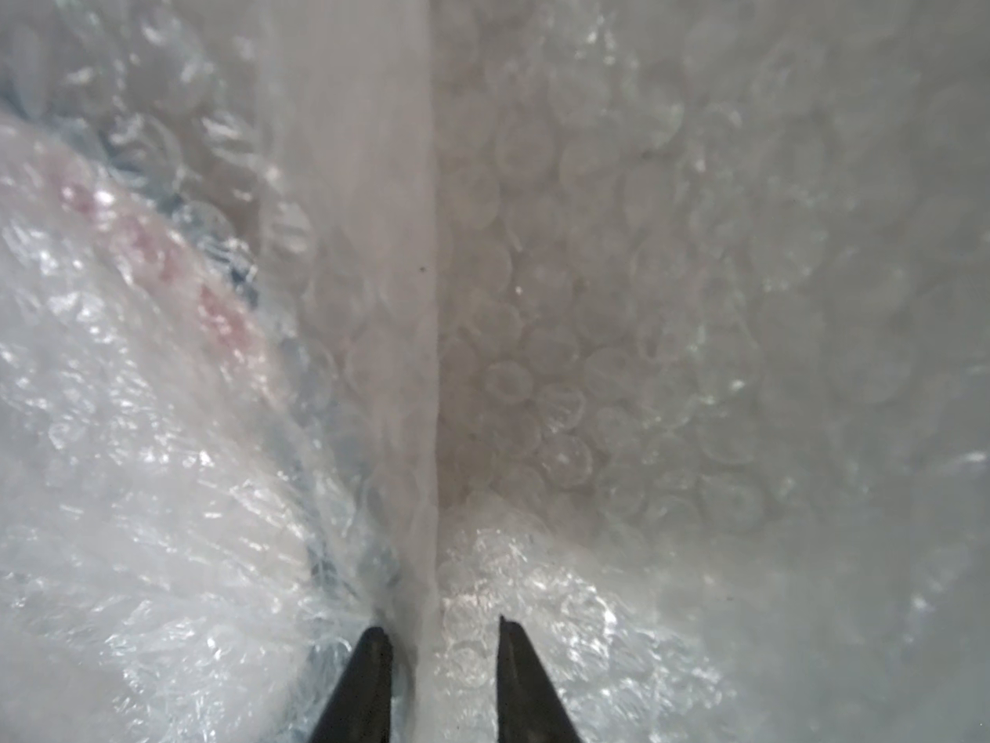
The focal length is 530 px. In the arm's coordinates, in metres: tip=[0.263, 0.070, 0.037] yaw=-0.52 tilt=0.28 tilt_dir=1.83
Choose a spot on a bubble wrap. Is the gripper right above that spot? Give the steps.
Bubble wrap: pixel (821, 92)
Going straight down, the gripper lands at: (468, 552)
Gap right in the picture: about 0.053 m
Gap up in the picture: about 0.085 m
Picture right, in the arm's axes = (cos(yaw), sin(yaw)) = (cos(-0.52), sin(-0.52)) = (0.868, -0.497)
Picture up, in the arm's axes = (-sin(yaw), cos(yaw)) = (0.497, 0.868)
Move = gap right * picture right + gap up * picture up = 0.053 * (0.868, -0.497) + 0.085 * (0.497, 0.868) = (0.088, 0.047) m
Goal = tip + move = (0.263, 0.070) + (0.088, 0.047) = (0.351, 0.117) m
Distance to move = sqrt(0.088^2 + 0.047^2) = 0.100 m
Lined up (within 0.02 m)? 0.100 >= 0.02, so no
